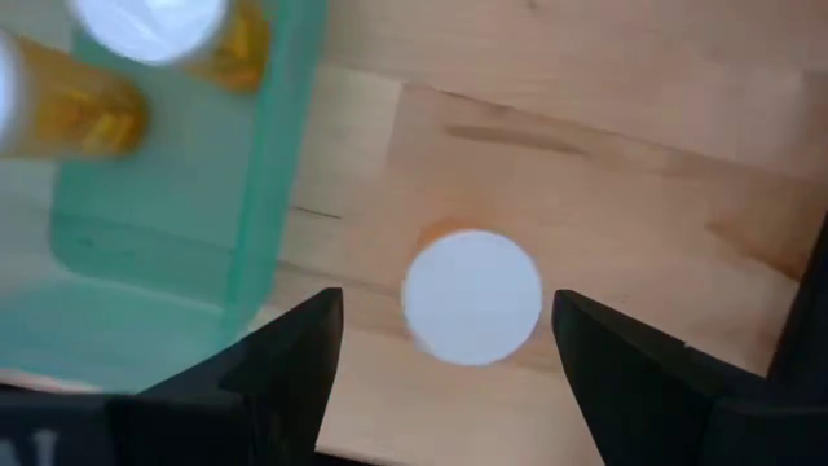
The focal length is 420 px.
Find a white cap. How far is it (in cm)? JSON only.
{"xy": [472, 286], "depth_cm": 13.5}
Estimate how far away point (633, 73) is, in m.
0.188
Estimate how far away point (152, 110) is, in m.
0.192
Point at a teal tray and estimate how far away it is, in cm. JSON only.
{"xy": [136, 289], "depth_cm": 20.3}
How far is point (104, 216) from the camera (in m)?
0.199
